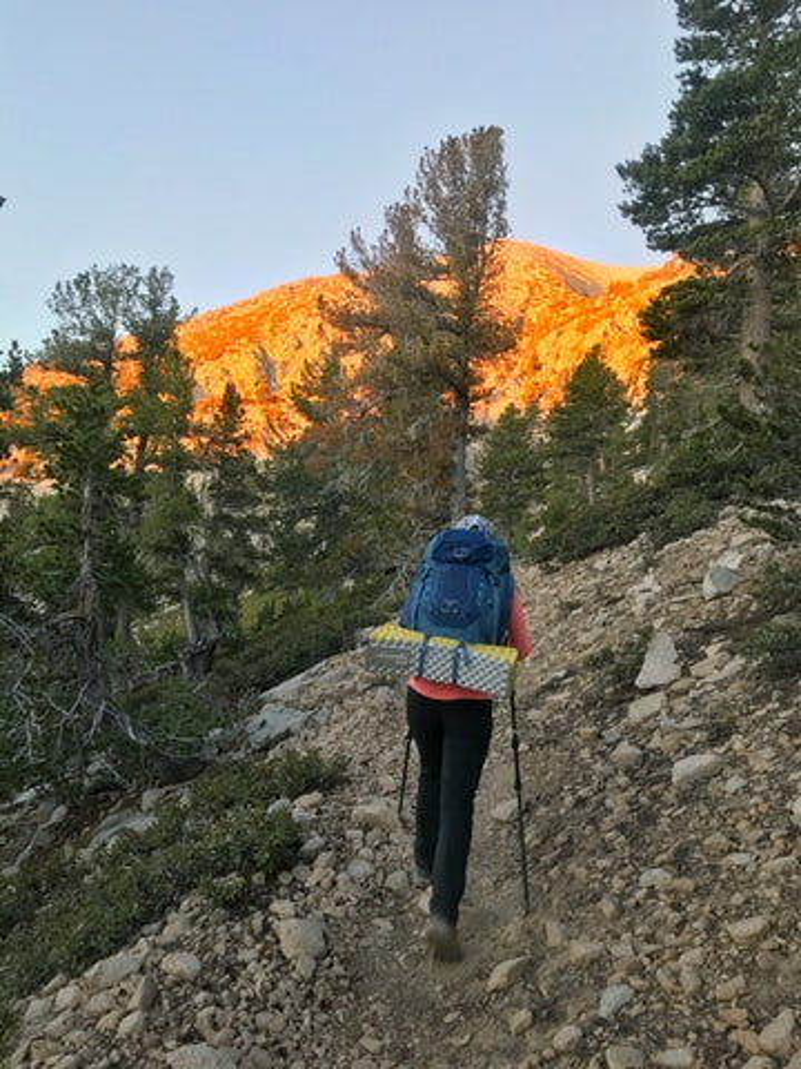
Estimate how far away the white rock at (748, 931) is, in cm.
325.9
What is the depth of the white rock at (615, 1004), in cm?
318.2
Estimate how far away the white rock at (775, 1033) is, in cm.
274.1
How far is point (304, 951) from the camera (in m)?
4.09
